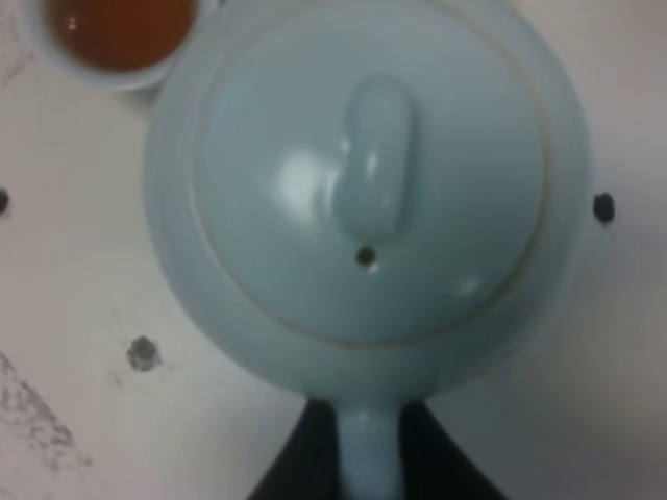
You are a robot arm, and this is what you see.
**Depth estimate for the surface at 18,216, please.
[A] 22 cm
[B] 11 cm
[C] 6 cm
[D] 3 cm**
A

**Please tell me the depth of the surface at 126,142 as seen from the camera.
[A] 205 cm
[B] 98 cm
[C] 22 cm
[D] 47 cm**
C

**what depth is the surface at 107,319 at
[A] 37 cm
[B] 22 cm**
B

